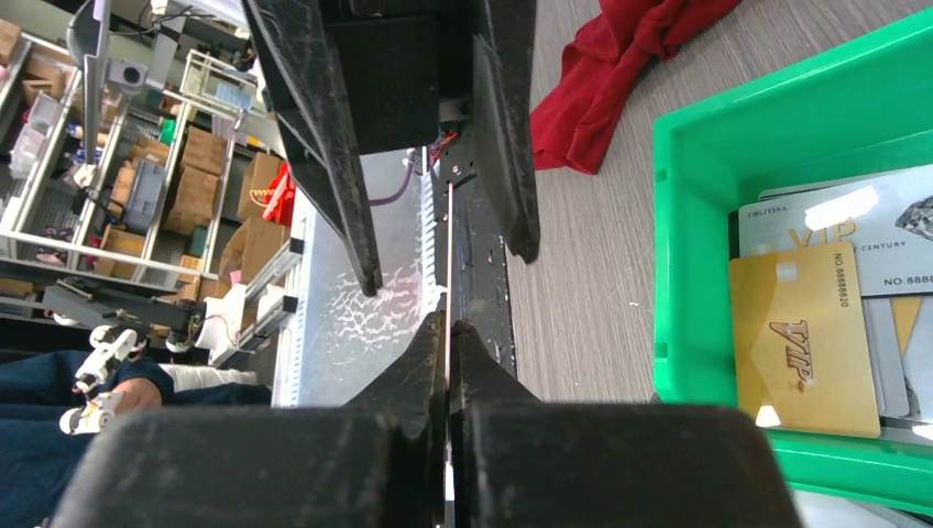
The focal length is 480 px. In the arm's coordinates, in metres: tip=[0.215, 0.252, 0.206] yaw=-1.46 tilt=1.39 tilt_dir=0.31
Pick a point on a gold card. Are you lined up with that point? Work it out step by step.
Gold card: pixel (798, 318)
Going straight down, the gripper lands at: (645, 378)
Gap right in the picture ≈ 0.057 m
Gap up in the picture ≈ 0.025 m
Picture right, in the arm's axes = (cos(yaw), sin(yaw)) = (cos(-1.46), sin(-1.46)) = (0.111, -0.994)
Picture up, in the arm's axes = (-sin(yaw), cos(yaw)) = (0.994, 0.111)
Move = gap right · picture right + gap up · picture up = 0.057 · (0.111, -0.994) + 0.025 · (0.994, 0.111) = (0.031, -0.054) m
Goal = tip + move = (0.215, 0.252) + (0.031, -0.054) = (0.246, 0.198) m
Distance to move = √(0.031² + (-0.054)²) = 0.062 m
Lined up (within 0.02 m)? 0.062 ≥ 0.02, so no
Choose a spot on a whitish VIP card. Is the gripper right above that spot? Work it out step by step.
Whitish VIP card: pixel (873, 213)
Going straight down, the gripper lands at: (645, 378)
Gap right in the picture ≈ 0.098 m
Gap up in the picture ≈ 0.063 m
Picture right, in the arm's axes = (cos(yaw), sin(yaw)) = (cos(-1.46), sin(-1.46)) = (0.111, -0.994)
Picture up, in the arm's axes = (-sin(yaw), cos(yaw)) = (0.994, 0.111)
Move = gap right · picture right + gap up · picture up = 0.098 · (0.111, -0.994) + 0.063 · (0.994, 0.111) = (0.073, -0.090) m
Goal = tip + move = (0.215, 0.252) + (0.073, -0.090) = (0.288, 0.162) m
Distance to move = √(0.073² + (-0.090)²) = 0.116 m
Lined up (within 0.02 m)? 0.116 ≥ 0.02, so no
